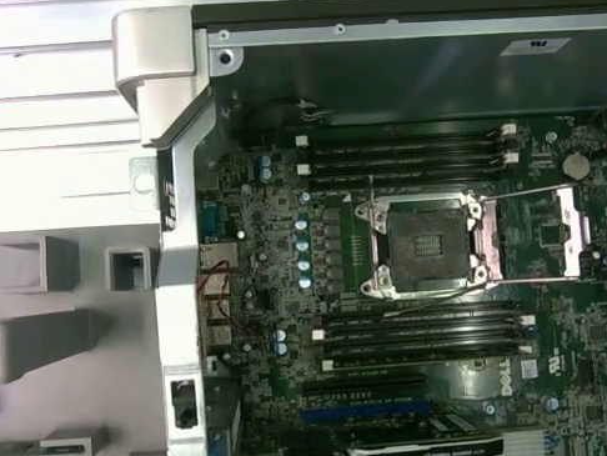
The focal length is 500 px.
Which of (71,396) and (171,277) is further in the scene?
(71,396)

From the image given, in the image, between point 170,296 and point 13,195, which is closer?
point 170,296

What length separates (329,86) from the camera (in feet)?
0.96

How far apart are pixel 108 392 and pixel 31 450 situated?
0.205 feet

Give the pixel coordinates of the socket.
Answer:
(425, 246)

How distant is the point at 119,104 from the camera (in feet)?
1.24

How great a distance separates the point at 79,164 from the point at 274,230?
6.24 inches

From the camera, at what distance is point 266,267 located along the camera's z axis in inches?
13.94

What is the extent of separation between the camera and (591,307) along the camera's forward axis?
1.213ft

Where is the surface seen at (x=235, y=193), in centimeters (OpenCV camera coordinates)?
(-5.0, -2.5, 35.9)

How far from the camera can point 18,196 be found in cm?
36.5

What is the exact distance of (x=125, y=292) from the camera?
0.36 m

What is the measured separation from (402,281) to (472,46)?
0.557ft

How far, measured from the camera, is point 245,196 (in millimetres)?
360

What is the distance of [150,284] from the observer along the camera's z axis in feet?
1.06

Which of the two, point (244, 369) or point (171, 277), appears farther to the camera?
point (244, 369)

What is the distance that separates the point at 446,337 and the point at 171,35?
26.9 centimetres

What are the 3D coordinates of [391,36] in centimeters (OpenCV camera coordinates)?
(3.8, -8.3, 22.2)
